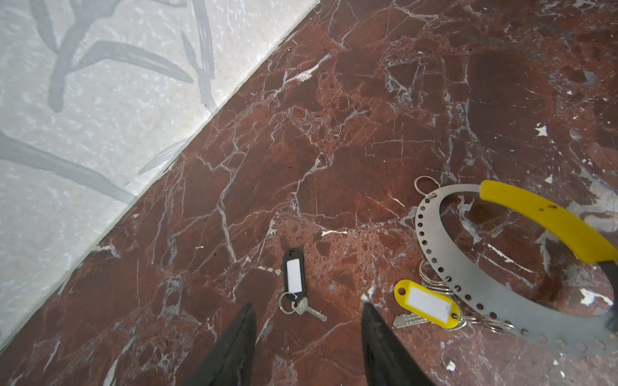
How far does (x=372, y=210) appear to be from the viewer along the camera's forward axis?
0.227 meters

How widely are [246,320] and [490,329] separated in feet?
0.615

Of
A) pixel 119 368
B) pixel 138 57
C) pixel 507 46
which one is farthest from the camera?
pixel 138 57

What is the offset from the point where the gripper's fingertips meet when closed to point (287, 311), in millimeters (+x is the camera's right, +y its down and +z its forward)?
(-19, 57, 116)

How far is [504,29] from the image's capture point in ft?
0.888

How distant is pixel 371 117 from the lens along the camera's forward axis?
10.83 inches

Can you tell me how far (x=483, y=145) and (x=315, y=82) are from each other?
23.1cm

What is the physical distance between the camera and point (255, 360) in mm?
202

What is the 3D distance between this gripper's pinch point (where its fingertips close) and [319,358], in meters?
0.126

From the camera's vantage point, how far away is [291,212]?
0.832ft

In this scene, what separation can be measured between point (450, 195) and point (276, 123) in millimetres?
236

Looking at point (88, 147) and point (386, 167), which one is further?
point (88, 147)

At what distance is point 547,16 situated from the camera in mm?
260

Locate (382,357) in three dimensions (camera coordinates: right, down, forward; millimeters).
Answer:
(23, 47, 66)

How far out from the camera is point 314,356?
19.0cm

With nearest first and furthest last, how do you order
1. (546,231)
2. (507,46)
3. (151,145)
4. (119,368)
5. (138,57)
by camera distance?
(546,231), (119,368), (507,46), (138,57), (151,145)

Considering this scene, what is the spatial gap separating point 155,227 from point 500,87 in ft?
1.515

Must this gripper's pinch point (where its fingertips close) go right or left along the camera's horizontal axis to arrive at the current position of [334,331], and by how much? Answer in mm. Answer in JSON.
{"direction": "right", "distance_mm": 24}

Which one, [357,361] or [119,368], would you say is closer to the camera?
[357,361]

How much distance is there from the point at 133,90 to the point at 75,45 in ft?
0.216

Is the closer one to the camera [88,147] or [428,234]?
[428,234]

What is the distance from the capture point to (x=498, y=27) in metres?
0.275

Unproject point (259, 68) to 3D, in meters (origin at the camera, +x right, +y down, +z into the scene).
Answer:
(-0.089, -0.210, 0.393)

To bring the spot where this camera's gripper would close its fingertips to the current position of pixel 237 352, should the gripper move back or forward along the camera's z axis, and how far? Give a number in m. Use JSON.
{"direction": "back", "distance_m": 0.022}

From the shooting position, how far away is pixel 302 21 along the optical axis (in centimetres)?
41.5

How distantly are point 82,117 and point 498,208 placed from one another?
49.1cm

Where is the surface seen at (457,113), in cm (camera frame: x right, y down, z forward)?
(16.7, -8.2, 24.3)
